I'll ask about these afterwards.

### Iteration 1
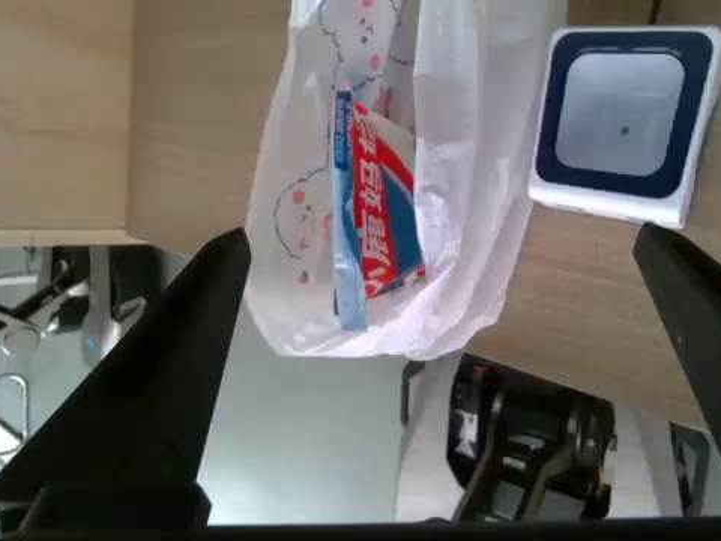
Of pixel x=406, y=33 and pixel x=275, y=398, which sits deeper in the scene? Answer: Pixel x=275, y=398

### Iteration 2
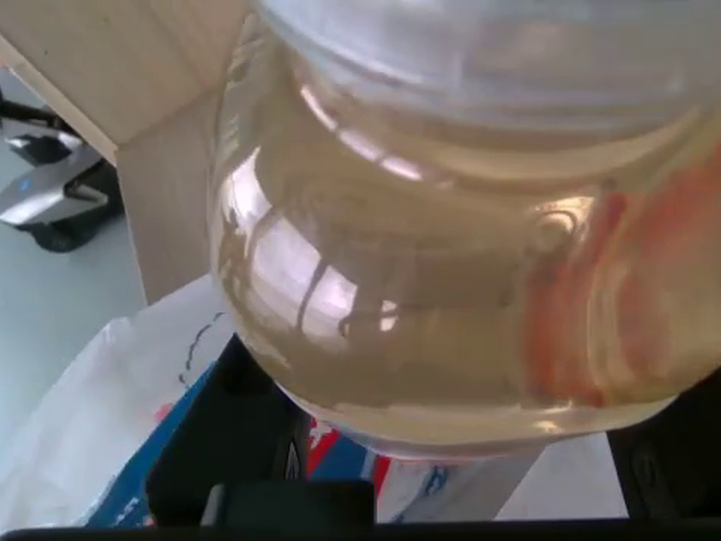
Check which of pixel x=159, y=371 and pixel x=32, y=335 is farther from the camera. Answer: Pixel x=32, y=335
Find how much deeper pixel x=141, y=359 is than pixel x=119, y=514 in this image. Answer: 3.7 cm

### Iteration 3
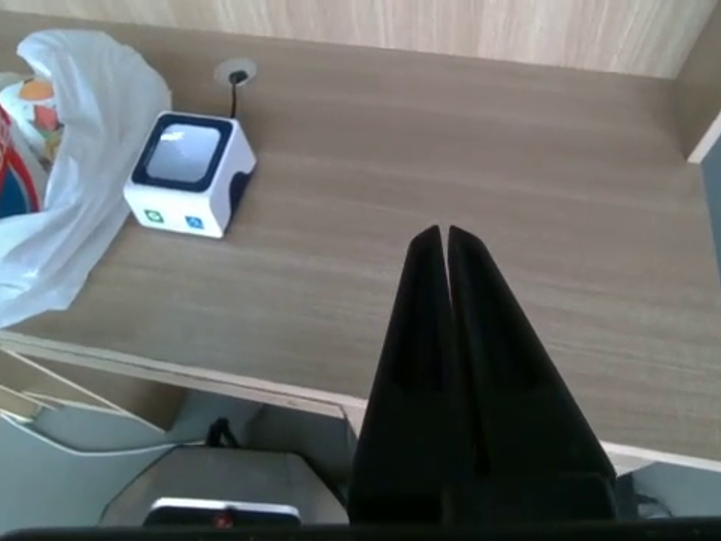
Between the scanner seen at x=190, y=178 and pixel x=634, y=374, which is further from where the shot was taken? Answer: The scanner seen at x=190, y=178
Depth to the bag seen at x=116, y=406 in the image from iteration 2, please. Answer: 24.1 cm
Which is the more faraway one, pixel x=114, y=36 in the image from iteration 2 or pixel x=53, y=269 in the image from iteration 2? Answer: Pixel x=53, y=269 in the image from iteration 2
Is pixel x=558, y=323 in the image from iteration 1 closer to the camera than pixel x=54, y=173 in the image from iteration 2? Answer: Yes
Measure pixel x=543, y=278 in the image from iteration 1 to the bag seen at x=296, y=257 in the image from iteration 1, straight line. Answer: 20.1 cm
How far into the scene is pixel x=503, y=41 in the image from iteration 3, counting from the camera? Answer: 59.6 cm
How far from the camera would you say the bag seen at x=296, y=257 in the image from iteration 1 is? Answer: 42.2 cm
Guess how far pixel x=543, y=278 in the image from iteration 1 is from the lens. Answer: 35.7 cm
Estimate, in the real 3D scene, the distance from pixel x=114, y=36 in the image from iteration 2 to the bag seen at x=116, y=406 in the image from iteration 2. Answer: 39.5 cm
